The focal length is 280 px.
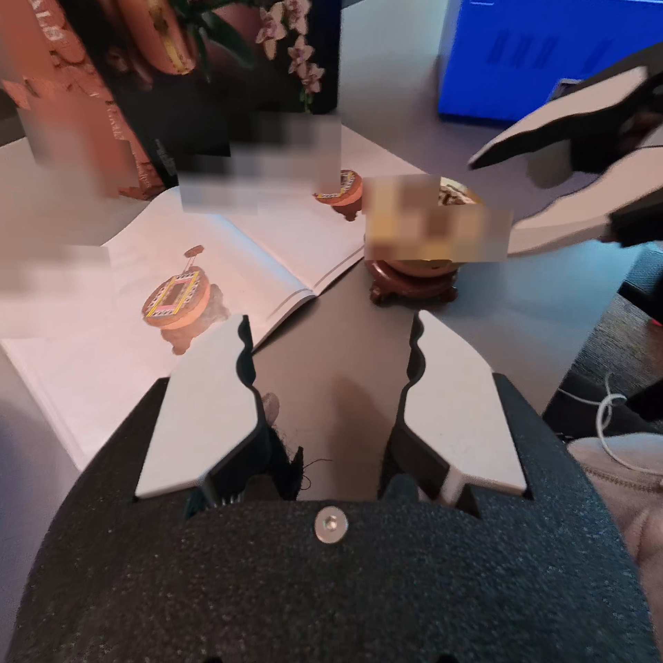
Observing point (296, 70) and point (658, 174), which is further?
point (296, 70)

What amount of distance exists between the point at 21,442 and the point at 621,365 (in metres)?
1.43

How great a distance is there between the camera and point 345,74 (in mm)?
391

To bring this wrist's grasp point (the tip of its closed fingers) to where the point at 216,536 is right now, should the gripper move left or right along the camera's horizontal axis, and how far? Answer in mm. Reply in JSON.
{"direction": "left", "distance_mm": 20}

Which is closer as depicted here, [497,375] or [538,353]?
[497,375]

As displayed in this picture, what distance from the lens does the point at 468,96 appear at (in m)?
0.32

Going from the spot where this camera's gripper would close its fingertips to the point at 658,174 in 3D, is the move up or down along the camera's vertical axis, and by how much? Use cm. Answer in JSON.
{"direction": "up", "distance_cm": 6.6}

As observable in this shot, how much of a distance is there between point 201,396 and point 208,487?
0.089 ft

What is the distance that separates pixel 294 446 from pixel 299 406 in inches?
1.03

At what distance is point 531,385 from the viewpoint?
20.7 centimetres

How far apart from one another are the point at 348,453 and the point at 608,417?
0.983 feet

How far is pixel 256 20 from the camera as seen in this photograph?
23.5 cm

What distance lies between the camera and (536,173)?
217 mm

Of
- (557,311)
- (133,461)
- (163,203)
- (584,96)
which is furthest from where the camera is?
(163,203)

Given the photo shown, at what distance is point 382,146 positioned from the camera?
0.32 m

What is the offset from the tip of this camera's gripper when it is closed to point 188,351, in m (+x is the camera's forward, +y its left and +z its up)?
(0.065, 0.108, -0.024)

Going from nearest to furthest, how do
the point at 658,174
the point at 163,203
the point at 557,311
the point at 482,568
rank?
the point at 482,568 < the point at 658,174 < the point at 557,311 < the point at 163,203

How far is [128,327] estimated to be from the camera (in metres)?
0.22

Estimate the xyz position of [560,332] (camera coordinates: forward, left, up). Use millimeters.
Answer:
(227, -187, -1)

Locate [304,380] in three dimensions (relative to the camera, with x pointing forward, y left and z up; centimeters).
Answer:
(20.4, 2.0, -3.6)

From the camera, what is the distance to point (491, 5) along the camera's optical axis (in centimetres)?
25.3

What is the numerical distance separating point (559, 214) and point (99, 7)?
30.9 centimetres

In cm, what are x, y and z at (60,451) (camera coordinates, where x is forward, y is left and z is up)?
(17.8, 17.4, -7.7)

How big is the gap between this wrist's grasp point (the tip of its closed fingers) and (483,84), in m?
0.35

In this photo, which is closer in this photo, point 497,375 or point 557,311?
point 497,375

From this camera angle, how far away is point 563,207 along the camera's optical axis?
0.507ft

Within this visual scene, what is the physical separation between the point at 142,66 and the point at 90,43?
31 mm
